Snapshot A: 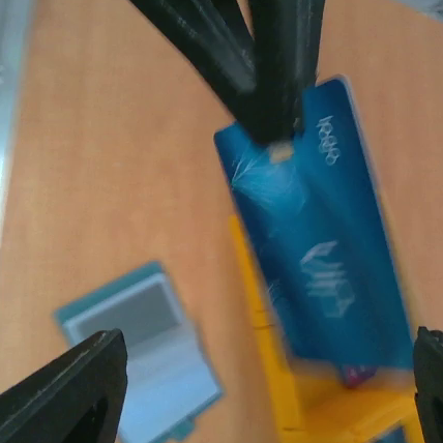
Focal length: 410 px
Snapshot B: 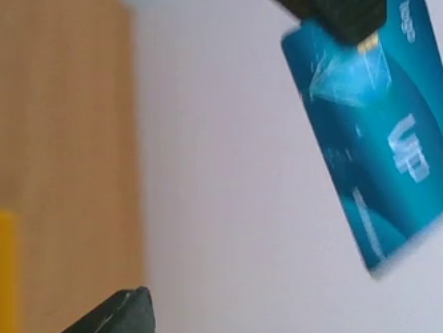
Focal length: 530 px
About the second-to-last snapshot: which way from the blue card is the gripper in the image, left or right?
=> Left
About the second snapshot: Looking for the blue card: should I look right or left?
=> Right
